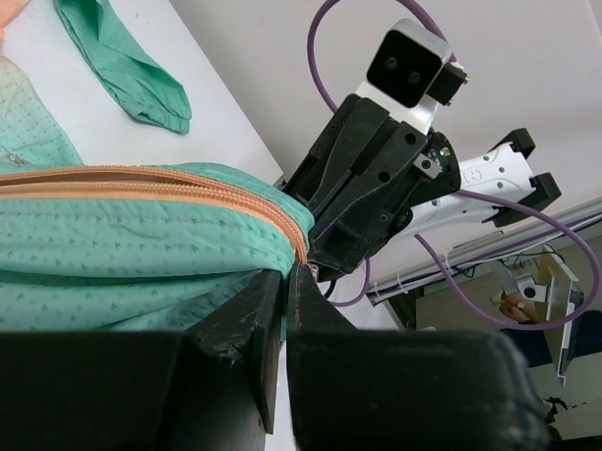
Operator: Is an orange zipper in the frame? Reply YES or NO.
Robot: YES
Operator: How far does pixel column 408, row 103 sit from pixel column 103, row 198 (centimeters)? Digits only.
Robot: 20.5
Operator: Please tell me the depth of pixel column 51, row 269 as seen from the camera. (Unit: centimeters) Digits only.
Robot: 12.4
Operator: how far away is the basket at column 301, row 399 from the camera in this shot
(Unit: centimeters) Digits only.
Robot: Not visible
